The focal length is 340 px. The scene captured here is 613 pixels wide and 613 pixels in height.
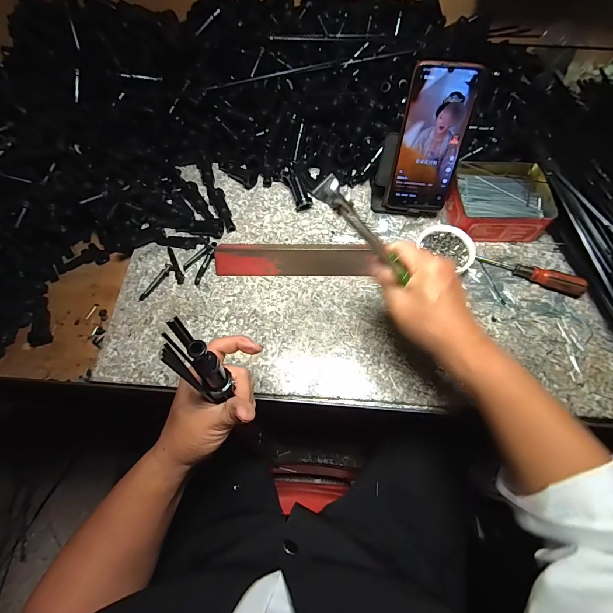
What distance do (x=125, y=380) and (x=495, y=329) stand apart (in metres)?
0.451

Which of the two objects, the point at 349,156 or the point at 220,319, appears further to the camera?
the point at 349,156

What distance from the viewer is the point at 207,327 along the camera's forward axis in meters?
0.427

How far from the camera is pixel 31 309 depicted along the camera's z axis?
0.463 m

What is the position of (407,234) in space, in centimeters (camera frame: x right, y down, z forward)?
(14.3, -10.1, 48.2)

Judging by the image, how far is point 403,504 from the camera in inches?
18.14

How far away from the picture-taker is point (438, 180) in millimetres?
448

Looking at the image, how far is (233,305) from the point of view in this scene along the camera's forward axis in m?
0.439

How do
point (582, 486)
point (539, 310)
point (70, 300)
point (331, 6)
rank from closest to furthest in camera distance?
point (582, 486) → point (539, 310) → point (70, 300) → point (331, 6)

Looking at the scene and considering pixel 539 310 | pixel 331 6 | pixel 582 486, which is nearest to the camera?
pixel 582 486

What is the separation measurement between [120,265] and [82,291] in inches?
2.41

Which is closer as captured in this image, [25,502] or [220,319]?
[220,319]

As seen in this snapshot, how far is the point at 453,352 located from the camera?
0.942 ft

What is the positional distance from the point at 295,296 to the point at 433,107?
0.905 ft

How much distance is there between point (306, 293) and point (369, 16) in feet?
1.438

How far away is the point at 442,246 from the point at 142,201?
0.424 metres

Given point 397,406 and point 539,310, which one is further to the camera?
point 539,310

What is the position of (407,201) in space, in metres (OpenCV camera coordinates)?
(0.139, -0.144, 0.470)

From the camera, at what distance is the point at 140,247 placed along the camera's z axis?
1.574ft

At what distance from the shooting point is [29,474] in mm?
1114

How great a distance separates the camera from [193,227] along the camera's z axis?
1.578ft

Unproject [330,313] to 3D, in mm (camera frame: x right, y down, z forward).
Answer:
(30, 9, 432)

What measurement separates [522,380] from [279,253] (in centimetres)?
29.7
